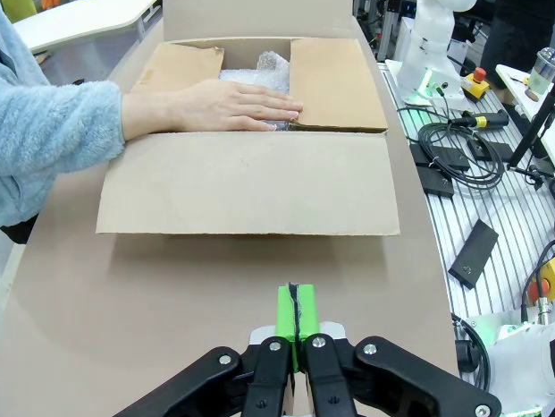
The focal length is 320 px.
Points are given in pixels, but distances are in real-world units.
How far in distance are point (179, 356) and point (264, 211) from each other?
18.3 cm

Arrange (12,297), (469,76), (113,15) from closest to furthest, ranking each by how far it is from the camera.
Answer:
(12,297), (469,76), (113,15)

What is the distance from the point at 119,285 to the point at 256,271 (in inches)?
6.77

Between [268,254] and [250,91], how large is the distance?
20.1 centimetres

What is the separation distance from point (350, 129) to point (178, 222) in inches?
9.05

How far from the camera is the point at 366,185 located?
0.338 m

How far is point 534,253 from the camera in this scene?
55.1 centimetres

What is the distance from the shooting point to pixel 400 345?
325 mm

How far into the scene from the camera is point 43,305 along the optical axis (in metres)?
0.334

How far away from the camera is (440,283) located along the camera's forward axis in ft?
1.206

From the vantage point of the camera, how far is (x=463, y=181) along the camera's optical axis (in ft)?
2.056

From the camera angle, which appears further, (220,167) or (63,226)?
(63,226)

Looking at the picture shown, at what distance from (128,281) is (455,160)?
2.339 feet

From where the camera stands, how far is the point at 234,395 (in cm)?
9.6

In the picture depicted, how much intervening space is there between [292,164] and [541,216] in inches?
27.23

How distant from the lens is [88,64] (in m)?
2.539

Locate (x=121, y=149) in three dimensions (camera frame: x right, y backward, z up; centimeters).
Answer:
(-18.3, -34.5, 6.9)

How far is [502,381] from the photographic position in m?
0.354

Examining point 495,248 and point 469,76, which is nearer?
point 495,248

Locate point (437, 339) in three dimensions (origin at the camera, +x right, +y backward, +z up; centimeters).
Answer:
(18.8, -32.5, -15.2)

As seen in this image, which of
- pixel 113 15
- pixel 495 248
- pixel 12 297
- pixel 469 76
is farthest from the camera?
pixel 113 15

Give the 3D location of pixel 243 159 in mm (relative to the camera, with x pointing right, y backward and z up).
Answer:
(-37, -349, 53)

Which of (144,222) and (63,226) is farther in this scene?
(63,226)
